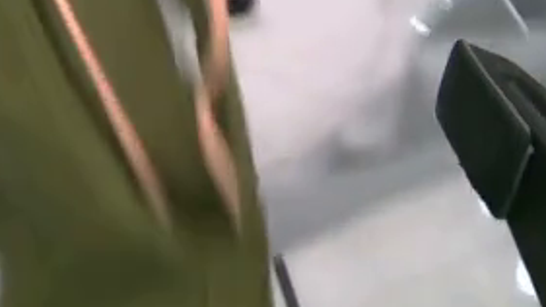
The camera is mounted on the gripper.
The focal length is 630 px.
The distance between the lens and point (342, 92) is one hundred thirty-four centimetres.
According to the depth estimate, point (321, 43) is one hundred thirty-four centimetres from the camera.
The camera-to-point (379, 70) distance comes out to one hundred thirty-nine centimetres.
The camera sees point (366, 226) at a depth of one hundred twenty-seven centimetres.
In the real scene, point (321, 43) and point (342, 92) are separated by eleven centimetres, point to point.
